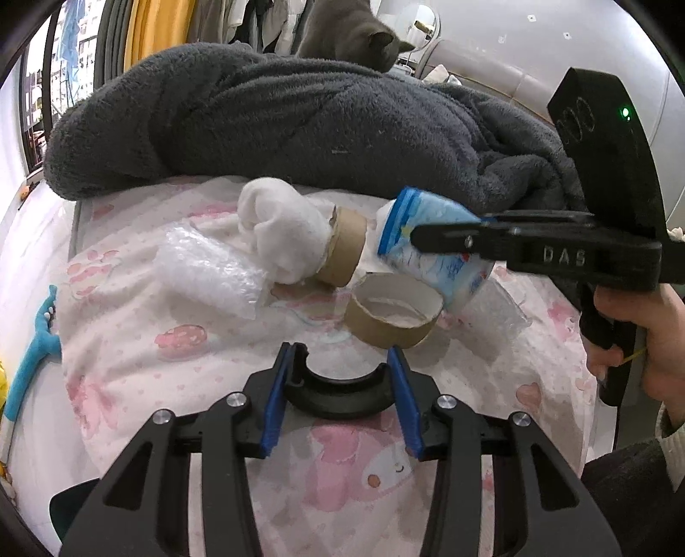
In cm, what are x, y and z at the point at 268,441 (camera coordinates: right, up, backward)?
(-2.2, -4.7, -6.6)

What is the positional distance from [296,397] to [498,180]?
13.85 inches

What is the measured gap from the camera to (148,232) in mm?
156

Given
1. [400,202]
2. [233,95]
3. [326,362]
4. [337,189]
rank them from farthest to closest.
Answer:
[337,189]
[233,95]
[400,202]
[326,362]

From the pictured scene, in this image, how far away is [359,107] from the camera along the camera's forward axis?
221 mm

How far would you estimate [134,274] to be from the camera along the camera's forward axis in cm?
12.7

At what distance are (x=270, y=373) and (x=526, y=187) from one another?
15.27 inches

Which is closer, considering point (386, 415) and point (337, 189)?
point (386, 415)

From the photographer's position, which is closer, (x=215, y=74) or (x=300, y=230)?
(x=300, y=230)

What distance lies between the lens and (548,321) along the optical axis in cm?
20.6

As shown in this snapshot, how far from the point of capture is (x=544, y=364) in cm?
16.0

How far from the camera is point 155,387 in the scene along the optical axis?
9.5 centimetres

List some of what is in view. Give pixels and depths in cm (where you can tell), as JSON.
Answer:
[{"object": "cardboard tube", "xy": [345, 253], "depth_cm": 14.6}, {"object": "short cardboard ring", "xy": [392, 319]}, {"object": "blue-and-white wrapper", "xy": [436, 270], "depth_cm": 15.4}, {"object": "pink-printed bed sheet", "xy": [141, 385], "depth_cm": 9.3}]

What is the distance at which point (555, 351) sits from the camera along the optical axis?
17.7cm

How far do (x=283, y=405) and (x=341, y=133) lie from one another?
238mm

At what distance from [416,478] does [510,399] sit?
8.3 cm

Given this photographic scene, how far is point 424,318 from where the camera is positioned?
6.22 inches

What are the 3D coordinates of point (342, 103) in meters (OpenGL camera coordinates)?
(0.002, 0.179, -0.218)
